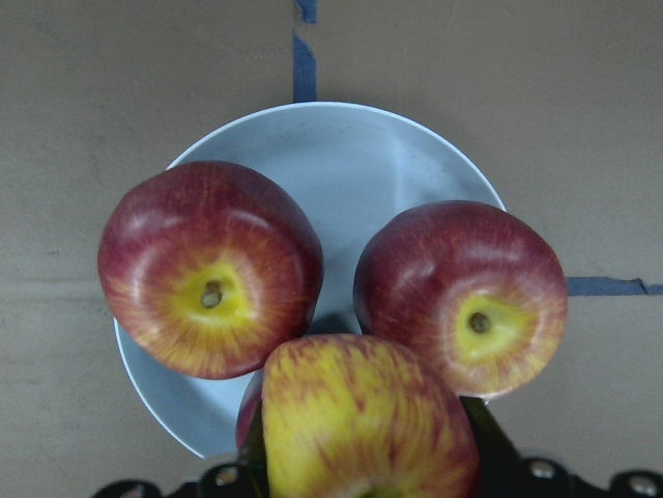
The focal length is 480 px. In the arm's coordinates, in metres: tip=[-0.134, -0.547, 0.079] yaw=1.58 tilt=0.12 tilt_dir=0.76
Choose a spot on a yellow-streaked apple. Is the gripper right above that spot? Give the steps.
Yellow-streaked apple: at (210, 254)
Going straight down, the gripper lands at: (345, 336)
Error right in the picture: about -0.049 m
Error up in the picture: about 0.058 m
Picture right, in the arm's axes = (cos(yaw), sin(yaw)) = (cos(1.58), sin(1.58)) = (-0.009, 1.000)
Picture up, in the arm's axes = (-sin(yaw), cos(yaw)) = (-1.000, -0.009)
Move = error right * picture right + error up * picture up = -0.049 * (-0.009, 1.000) + 0.058 * (-1.000, -0.009) = (-0.058, -0.050) m
New position = tip + move = (-0.134, -0.547) + (-0.058, -0.050) = (-0.192, -0.597) m
Distance to move = sqrt((-0.058)^2 + (-0.050)^2) = 0.077 m
Lined up (within 0.02 m)? 0.077 >= 0.02, so no
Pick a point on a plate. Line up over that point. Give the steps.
Plate: at (355, 163)
Going straight down, the gripper lands at: (345, 336)
Error right in the picture: about 0.005 m
Error up in the picture: about 0.085 m
Picture right, in the arm's axes = (cos(yaw), sin(yaw)) = (cos(1.58), sin(1.58)) = (-0.009, 1.000)
Picture up, in the arm's axes = (-sin(yaw), cos(yaw)) = (-1.000, -0.009)
Move = error right * picture right + error up * picture up = 0.005 * (-0.009, 1.000) + 0.085 * (-1.000, -0.009) = (-0.085, 0.004) m
New position = tip + move = (-0.134, -0.547) + (-0.085, 0.004) = (-0.219, -0.543) m
Distance to move = sqrt((-0.085)^2 + 0.004^2) = 0.085 m
Already lined up (within 0.02 m)? 0.085 >= 0.02, so no
